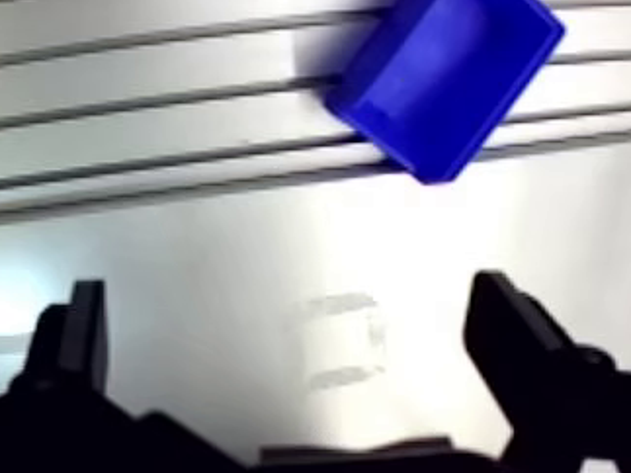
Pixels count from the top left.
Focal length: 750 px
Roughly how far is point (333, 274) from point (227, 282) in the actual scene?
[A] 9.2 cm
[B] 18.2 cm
[A] 9.2 cm

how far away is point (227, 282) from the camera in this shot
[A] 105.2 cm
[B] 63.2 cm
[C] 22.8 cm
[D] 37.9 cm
[B] 63.2 cm

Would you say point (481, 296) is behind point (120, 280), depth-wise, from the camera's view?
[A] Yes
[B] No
[B] No

